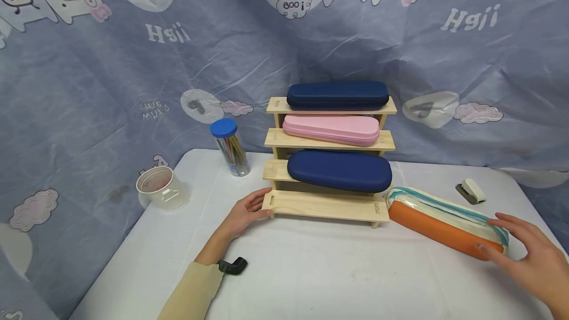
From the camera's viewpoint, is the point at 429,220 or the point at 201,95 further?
the point at 201,95

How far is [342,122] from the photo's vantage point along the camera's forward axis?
1.559 feet

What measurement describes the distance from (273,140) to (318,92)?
0.523 ft

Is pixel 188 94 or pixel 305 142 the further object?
pixel 188 94

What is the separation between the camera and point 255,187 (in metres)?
0.661

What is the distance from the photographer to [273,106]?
51.9 cm

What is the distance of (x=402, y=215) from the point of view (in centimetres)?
47.9

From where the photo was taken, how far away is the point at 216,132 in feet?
1.740

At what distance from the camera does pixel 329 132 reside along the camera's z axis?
0.481 metres

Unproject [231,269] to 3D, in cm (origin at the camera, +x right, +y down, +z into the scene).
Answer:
(-10.1, 25.9, 44.8)

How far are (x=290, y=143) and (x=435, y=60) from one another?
0.349 m

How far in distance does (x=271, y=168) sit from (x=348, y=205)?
0.211 m

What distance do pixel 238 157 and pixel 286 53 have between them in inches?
14.04

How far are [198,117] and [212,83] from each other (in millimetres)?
153

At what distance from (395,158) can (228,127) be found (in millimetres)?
513

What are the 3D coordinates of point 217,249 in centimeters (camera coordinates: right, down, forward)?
(-13.2, 21.3, 45.0)

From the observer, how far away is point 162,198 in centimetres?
54.5

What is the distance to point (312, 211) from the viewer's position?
0.491 meters

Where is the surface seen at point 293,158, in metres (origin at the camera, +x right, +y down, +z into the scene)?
(0.035, -0.006, 0.506)

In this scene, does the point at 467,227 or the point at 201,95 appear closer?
the point at 467,227

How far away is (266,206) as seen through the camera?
20.66 inches
